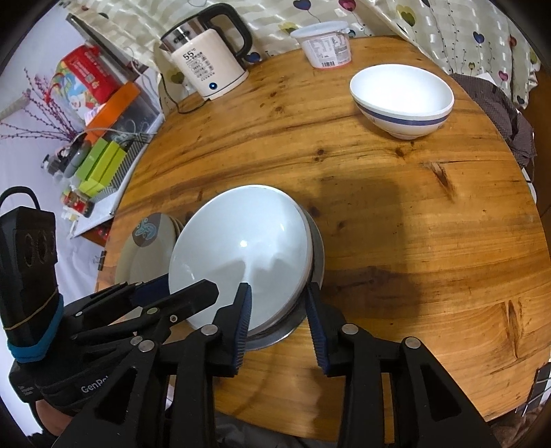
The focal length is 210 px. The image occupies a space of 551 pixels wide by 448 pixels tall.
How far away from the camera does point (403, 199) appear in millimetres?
165

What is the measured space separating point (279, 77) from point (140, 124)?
1.920 ft

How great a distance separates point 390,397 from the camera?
0.346ft

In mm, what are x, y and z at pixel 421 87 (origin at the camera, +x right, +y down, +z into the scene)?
(164, -163, 151)

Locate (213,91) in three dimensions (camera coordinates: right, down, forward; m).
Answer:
(-0.155, -0.357, 0.431)

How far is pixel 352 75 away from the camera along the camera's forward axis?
274 millimetres

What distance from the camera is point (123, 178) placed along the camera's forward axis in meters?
0.52

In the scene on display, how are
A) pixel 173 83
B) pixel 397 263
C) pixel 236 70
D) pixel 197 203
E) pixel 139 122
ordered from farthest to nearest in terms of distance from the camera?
pixel 139 122, pixel 173 83, pixel 236 70, pixel 197 203, pixel 397 263

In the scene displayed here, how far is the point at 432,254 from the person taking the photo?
136mm

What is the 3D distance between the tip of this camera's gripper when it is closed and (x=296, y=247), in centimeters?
3.5

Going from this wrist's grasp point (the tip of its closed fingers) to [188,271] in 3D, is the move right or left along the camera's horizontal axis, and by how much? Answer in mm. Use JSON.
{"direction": "left", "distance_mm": 74}

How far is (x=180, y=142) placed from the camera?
408mm

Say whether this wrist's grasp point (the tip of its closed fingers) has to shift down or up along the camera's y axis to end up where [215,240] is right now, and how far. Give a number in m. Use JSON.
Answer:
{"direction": "up", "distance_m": 0.030}

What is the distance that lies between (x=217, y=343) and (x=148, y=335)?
48 millimetres

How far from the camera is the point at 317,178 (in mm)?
214

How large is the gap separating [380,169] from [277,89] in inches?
10.99

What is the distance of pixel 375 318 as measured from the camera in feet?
0.46

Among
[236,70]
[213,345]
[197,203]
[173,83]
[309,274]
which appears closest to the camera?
[213,345]

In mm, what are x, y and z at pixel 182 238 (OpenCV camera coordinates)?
(-78, 5, 167)

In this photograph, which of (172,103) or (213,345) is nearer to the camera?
(213,345)

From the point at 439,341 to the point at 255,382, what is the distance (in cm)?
15.6

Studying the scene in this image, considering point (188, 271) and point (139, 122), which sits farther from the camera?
point (139, 122)

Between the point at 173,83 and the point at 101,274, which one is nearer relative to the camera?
the point at 101,274

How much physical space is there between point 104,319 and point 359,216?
23.5 cm

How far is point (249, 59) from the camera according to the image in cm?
47.0

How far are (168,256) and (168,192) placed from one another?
0.16m

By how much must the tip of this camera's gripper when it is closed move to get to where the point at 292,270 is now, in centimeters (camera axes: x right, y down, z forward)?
(1.1, -1.0, 1.9)
